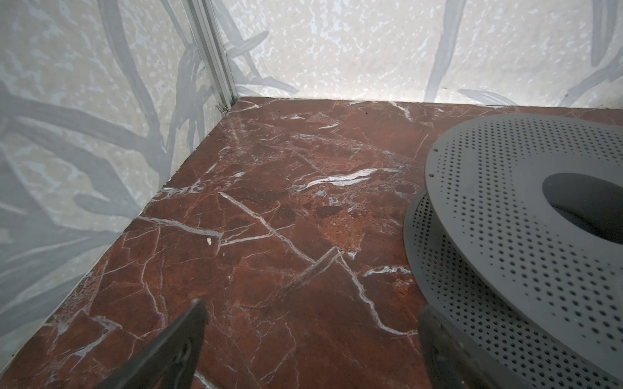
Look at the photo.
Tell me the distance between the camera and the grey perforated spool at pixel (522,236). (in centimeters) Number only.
12.3

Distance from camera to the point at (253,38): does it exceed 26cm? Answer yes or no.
Yes

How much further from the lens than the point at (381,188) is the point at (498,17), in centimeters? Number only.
6.2

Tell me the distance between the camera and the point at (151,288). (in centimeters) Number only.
18.8

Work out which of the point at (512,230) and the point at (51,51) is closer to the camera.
point at (512,230)

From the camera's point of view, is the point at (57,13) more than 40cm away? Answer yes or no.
No

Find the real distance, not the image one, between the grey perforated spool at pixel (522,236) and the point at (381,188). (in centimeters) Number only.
13.1

